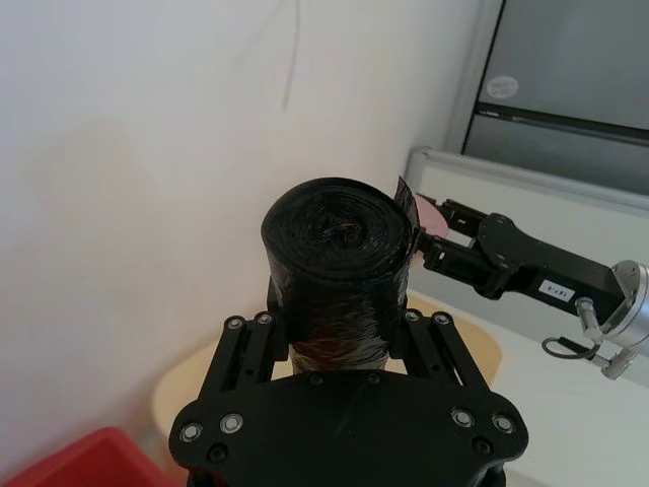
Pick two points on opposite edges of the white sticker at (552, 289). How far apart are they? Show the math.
True size ≈ 2.1 cm
Endpoints: (541, 285), (571, 297)
Size in the image = √((571 − 541)² + (297 − 285)²) = 32 px
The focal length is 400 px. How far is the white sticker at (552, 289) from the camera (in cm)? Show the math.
Depth = focal length × true size / size in the image = 400 × 2.1 / 32 = 26.2 cm
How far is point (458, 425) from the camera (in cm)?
11.0
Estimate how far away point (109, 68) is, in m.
0.24
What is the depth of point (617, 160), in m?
0.83
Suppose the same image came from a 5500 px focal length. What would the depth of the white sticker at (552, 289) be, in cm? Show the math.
Depth = focal length × true size / size in the image = 5500 × 2.1 / 32 = 360.9 cm
